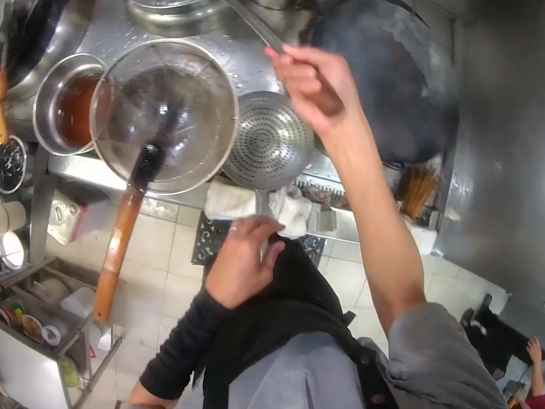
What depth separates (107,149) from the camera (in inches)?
18.63

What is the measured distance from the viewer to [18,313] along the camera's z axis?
2.778ft

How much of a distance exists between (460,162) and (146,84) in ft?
3.165

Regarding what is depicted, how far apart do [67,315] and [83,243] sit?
484 millimetres

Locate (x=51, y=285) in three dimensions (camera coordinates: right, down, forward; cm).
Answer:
(-126.6, 49.1, 114.5)

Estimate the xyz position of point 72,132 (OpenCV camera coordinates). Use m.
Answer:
(-0.591, -0.213, 0.630)

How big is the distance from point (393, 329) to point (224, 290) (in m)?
0.235

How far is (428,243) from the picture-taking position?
2.581ft

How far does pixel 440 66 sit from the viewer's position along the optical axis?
0.616 m

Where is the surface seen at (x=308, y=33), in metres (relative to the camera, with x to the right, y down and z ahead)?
(0.098, -0.416, 0.571)

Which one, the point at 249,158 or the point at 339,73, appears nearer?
the point at 339,73

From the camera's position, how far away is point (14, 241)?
0.541 meters

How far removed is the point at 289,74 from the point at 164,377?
44.6 centimetres

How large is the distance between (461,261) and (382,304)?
657 millimetres

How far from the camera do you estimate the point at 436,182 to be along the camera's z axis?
83.0 cm

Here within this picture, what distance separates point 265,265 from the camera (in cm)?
38.4

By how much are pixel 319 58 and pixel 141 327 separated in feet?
6.032

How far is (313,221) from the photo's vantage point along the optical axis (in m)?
0.710

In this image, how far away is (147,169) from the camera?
48.4 cm

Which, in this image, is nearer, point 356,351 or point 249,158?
point 356,351
